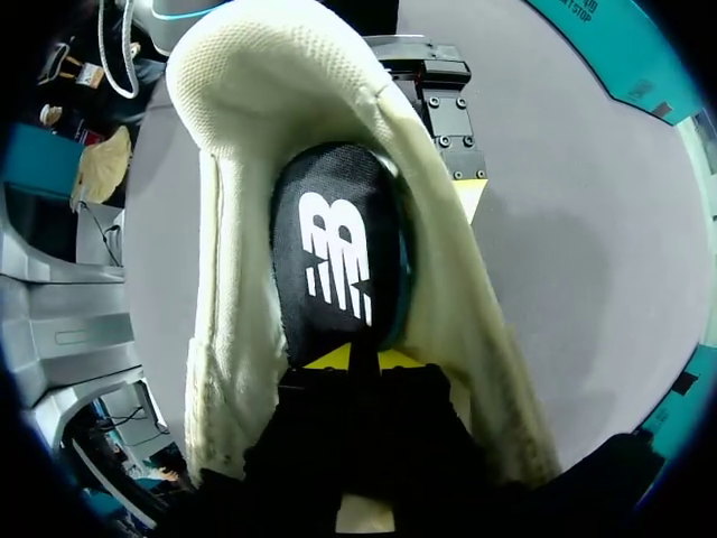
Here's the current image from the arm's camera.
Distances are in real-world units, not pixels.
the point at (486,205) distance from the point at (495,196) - 0.01 m
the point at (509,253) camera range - 0.12 m
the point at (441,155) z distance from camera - 0.09 m
